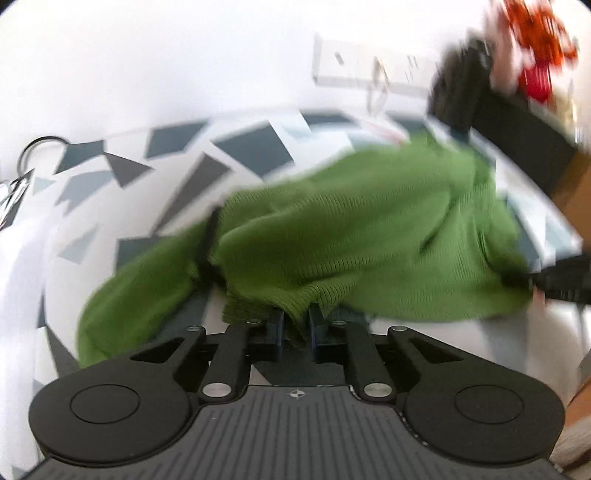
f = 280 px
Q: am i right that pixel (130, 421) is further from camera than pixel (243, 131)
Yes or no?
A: No.
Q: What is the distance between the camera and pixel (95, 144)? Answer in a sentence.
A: The depth at pixel (95, 144) is 35.6 cm.
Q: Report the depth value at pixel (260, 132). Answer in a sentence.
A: The photo places pixel (260, 132) at a depth of 39.0 cm.
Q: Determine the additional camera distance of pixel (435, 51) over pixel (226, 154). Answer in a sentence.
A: The range offset of pixel (435, 51) beyond pixel (226, 154) is 7.7 cm.
